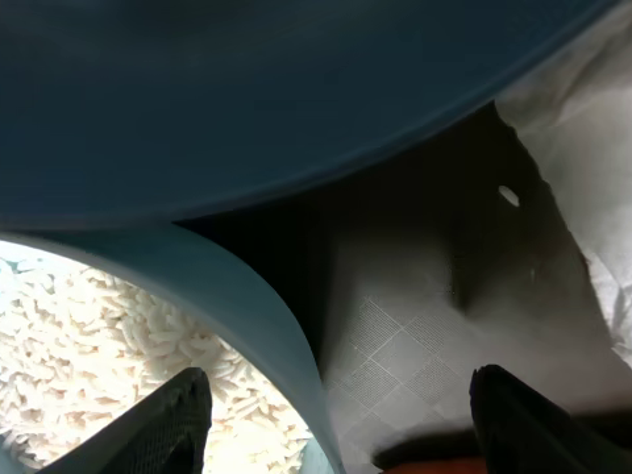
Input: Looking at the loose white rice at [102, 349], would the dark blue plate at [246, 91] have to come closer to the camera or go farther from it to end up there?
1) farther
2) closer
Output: 1
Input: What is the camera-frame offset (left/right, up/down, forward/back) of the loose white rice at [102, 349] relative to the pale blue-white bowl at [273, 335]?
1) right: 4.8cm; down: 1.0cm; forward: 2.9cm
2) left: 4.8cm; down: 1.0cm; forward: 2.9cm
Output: 2
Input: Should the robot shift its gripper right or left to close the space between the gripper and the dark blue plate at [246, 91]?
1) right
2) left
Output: 2
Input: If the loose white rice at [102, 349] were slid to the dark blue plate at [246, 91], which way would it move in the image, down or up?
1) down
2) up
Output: 2
